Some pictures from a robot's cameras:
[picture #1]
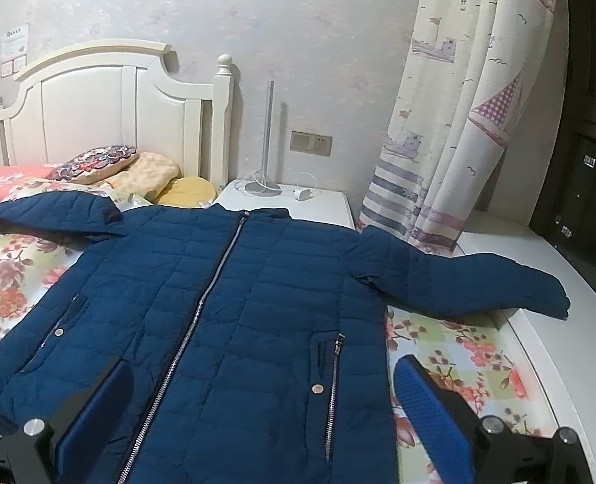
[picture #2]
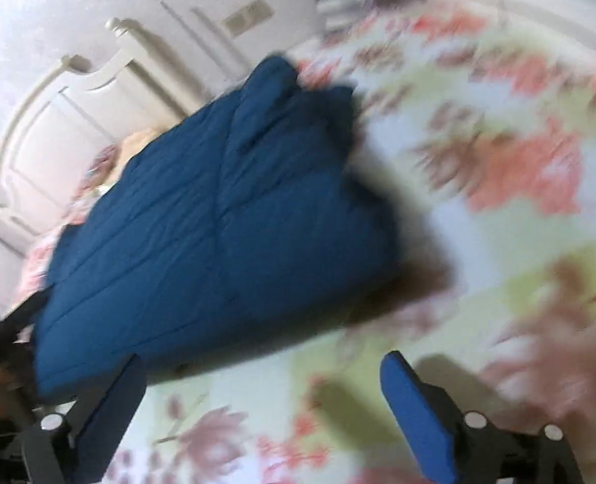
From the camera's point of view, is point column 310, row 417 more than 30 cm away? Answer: nope
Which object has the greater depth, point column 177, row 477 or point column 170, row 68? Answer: point column 170, row 68
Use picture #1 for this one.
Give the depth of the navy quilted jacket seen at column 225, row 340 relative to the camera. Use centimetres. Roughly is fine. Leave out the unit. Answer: 37
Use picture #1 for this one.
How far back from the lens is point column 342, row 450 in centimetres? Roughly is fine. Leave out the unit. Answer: 27
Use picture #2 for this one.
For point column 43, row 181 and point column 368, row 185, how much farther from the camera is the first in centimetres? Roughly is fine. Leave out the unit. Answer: 111
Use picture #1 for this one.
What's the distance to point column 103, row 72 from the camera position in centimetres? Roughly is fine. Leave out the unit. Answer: 112
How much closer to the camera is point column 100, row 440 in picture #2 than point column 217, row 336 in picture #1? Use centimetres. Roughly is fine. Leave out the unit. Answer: 31
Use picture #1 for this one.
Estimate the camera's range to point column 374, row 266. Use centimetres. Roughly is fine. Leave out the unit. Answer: 53
